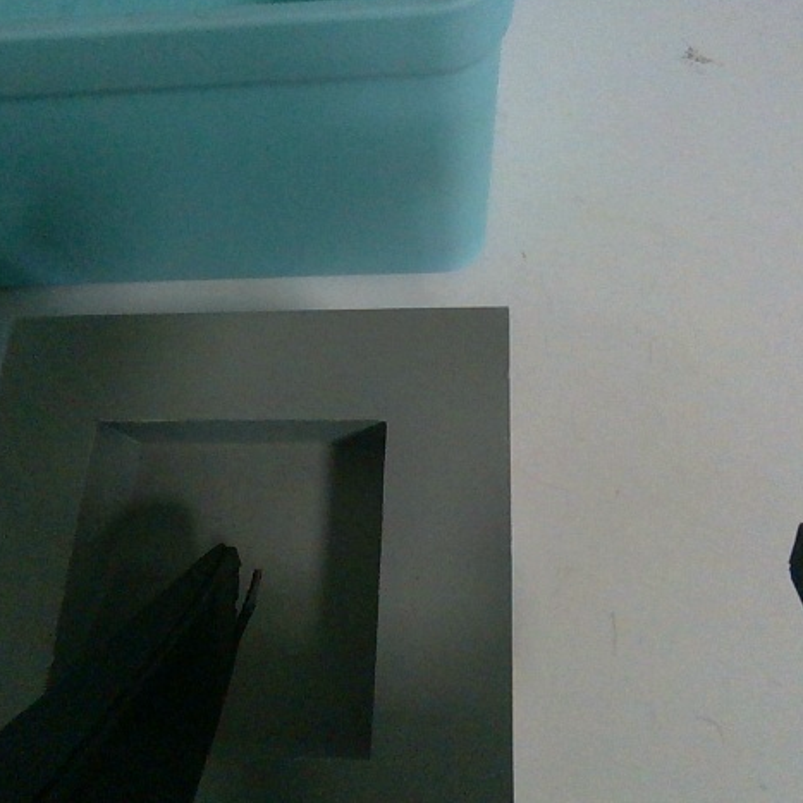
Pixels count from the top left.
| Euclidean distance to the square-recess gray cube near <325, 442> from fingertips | 4 centimetres |
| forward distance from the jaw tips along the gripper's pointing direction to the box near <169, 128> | 8 centimetres |
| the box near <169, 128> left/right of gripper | left |
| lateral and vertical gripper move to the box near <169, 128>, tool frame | left: 6 centimetres; up: 5 centimetres |
